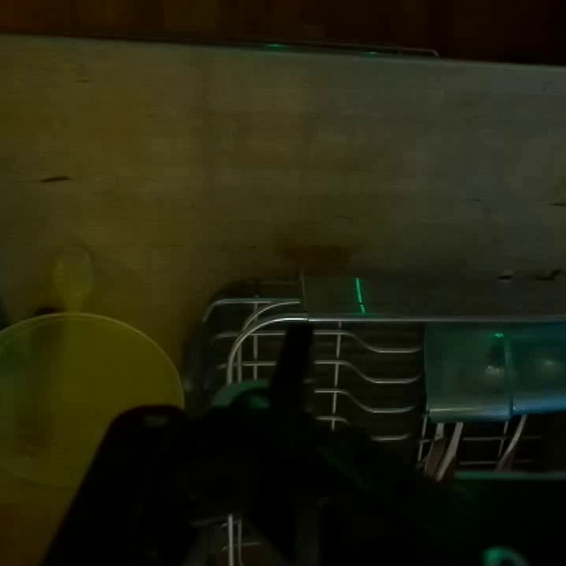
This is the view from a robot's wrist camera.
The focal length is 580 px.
Could you tell me how far apart the thing at (553, 365) and the yellow spoon at (73, 275) really are (metres)?
Answer:
0.408
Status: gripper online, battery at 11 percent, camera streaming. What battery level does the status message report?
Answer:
11 percent
Could you tell me the width of the yellow spoon at (73, 275) (metres)?
Answer:
0.036
how long is the thing, the yellow spoon at (73, 275)
I need it in metres.
Answer:
0.058
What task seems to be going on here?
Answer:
Handling dishes at a rack
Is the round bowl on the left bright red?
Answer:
No, the bowl on the left is yellow-green.
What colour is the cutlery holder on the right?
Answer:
Teal
